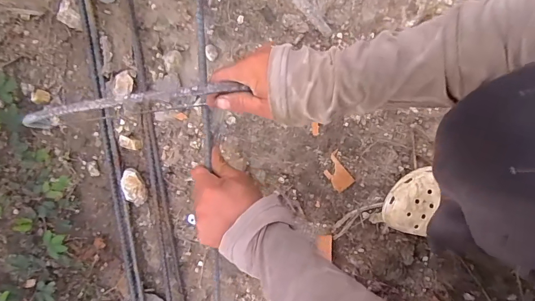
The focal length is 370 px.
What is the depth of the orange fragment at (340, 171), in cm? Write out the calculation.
Opposite edges: (331, 153), (350, 186)
Real size ~ 6.2 cm
Size in the image = sqrt((350 - 331)**2 + (186 - 153)**2) = 38 px
Distance = focal length * real size / size in the image = 370 * 6.2 / 38 = 60.4 cm
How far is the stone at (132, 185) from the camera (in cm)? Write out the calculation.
Opposite edges: (124, 170), (142, 204)
Real size ~ 6.3 cm
Size in the image = sqrt((142 - 124)**2 + (204 - 170)**2) = 38 px
Distance = focal length * real size / size in the image = 370 * 6.3 / 38 = 61.3 cm
